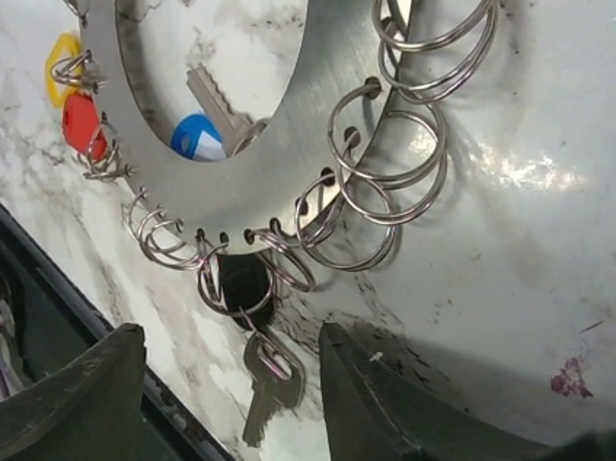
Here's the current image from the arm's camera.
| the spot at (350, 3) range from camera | 123 mm |
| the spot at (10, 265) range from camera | 386 mm |
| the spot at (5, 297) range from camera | 393 mm |
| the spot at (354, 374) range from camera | 105 mm |
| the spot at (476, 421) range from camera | 85 mm |
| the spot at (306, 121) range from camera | 136 mm |
